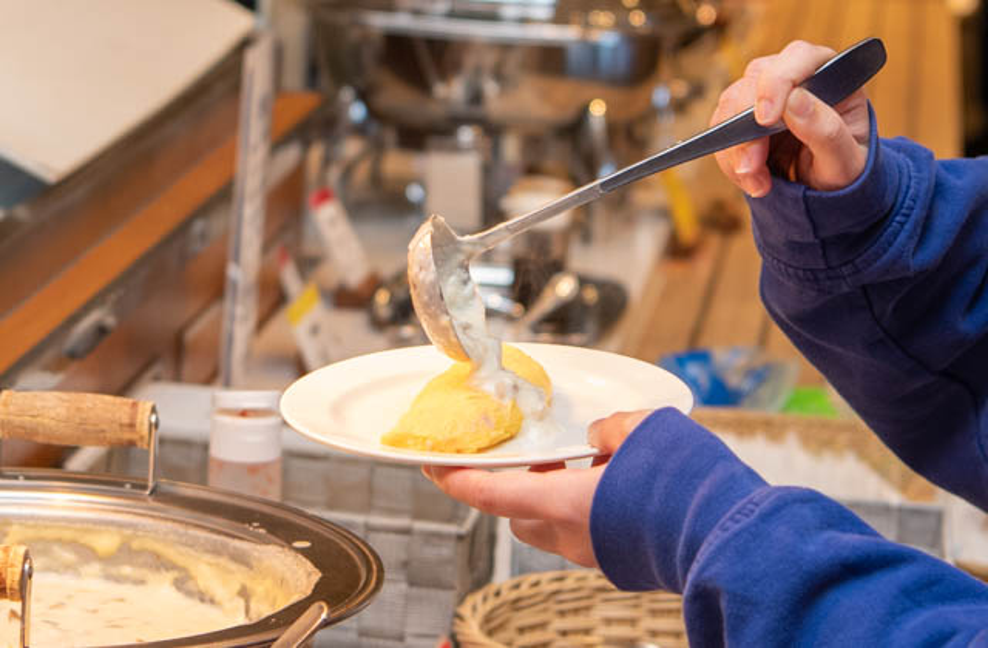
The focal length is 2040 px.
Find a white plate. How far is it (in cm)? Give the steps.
Position in the image: (405, 372)
Endpoints: (281, 409), (692, 397)
Apparent size = sqrt((692 - 281)^2 + (409 - 397)^2) = 411 px
Physical size ≈ 22.9 cm
Distance from the camera = focal length * physical size / apparent size = 2040 * 22.9 / 411 = 113.7 cm
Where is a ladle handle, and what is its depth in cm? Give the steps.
Position in the image: (707, 141)
Endpoints: (473, 246), (883, 57)
Apparent size = sqrt((883 - 473)^2 + (246 - 57)^2) = 451 px
Physical size ≈ 23.8 cm
Distance from the camera = focal length * physical size / apparent size = 2040 * 23.8 / 451 = 107.7 cm
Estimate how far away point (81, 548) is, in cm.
111.5
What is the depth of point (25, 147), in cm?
149.8
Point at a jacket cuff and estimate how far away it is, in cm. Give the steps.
Position in the image: (664, 500)
Endpoints: (615, 583), (707, 431)
Apparent size = sqrt((707 - 615)^2 + (583 - 431)^2) = 178 px
Physical size ≈ 8.3 cm
Distance from the camera = focal length * physical size / apparent size = 2040 * 8.3 / 178 = 95.1 cm
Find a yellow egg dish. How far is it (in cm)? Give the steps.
Position in the image: (465, 409)
Endpoints: (386, 445), (547, 375)
Apparent size = sqrt((547 - 386)^2 + (445 - 375)^2) = 176 px
Physical size ≈ 9.2 cm
Distance from the camera = focal length * physical size / apparent size = 2040 * 9.2 / 176 = 106.6 cm
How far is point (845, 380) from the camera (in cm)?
122.6
